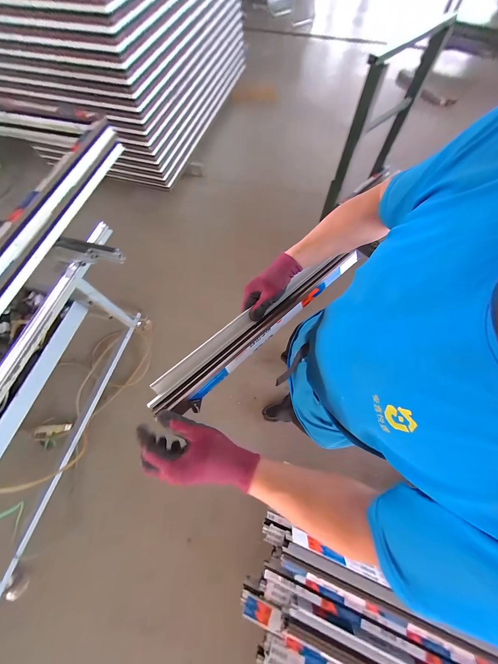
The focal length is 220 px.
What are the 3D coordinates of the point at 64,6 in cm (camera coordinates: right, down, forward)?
(-108.8, -192.1, 132.2)

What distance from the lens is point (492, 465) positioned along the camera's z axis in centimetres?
16.8

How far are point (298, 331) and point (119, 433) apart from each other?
1.260 meters

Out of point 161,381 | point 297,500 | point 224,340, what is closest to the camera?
point 297,500

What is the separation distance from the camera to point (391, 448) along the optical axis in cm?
26.1

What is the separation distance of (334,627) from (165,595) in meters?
0.643

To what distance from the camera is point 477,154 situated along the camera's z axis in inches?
8.50

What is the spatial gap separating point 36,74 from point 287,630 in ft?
11.470

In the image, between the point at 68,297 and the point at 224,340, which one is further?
the point at 68,297

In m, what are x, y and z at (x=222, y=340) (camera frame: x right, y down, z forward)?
(-0.055, 0.019, 0.476)

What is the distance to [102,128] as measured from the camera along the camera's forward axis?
1.031 metres

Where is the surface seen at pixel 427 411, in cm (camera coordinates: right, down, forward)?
(16.5, 7.3, 20.6)

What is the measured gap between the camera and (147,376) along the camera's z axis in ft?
5.015

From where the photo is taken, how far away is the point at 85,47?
1.374 meters

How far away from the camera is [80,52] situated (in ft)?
4.626

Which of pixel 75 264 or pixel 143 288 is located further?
pixel 143 288

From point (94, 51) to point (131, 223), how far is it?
42.62 inches

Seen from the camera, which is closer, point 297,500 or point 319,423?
point 297,500

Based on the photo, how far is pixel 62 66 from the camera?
1.527 m

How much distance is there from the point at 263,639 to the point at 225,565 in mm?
259

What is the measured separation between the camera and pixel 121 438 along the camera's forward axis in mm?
1302

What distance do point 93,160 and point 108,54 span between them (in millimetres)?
1046

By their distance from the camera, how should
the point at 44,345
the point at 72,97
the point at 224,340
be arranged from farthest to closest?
the point at 72,97, the point at 44,345, the point at 224,340
